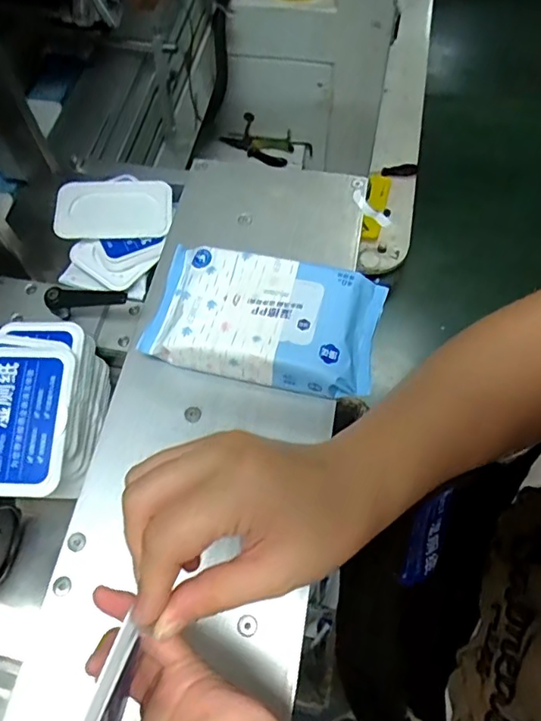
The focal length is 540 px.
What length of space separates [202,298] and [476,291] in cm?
126.1

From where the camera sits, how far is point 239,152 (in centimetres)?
114.4

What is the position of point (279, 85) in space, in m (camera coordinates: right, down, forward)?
(0.018, -0.525, 1.035)

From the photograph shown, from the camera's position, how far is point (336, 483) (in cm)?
25.0

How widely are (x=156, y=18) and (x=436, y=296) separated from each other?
3.336 ft

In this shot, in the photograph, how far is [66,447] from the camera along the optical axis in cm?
40.1

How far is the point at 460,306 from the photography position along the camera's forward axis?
1.49 meters

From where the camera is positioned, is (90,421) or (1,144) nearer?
(90,421)

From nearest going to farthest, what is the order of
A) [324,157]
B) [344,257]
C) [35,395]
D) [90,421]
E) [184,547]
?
[184,547] < [35,395] < [90,421] < [344,257] < [324,157]

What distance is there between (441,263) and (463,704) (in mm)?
1408

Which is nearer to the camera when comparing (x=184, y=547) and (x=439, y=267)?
(x=184, y=547)

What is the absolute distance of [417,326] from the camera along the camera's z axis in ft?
4.84

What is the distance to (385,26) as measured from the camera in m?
0.91

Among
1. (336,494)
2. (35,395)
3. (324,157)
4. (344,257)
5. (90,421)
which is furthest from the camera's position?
(324,157)

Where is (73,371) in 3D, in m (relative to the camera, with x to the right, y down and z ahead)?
(-0.153, 0.009, 0.419)

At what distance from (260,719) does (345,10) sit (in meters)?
1.00

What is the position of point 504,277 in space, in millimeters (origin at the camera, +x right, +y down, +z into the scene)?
(661, -235, 1530)

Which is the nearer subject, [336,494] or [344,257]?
[336,494]

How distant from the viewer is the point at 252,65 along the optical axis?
3.310 ft

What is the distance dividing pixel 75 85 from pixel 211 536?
2.210 feet

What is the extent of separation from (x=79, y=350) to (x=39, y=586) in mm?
189

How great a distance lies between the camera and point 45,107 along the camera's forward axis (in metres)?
0.68

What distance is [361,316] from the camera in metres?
0.44
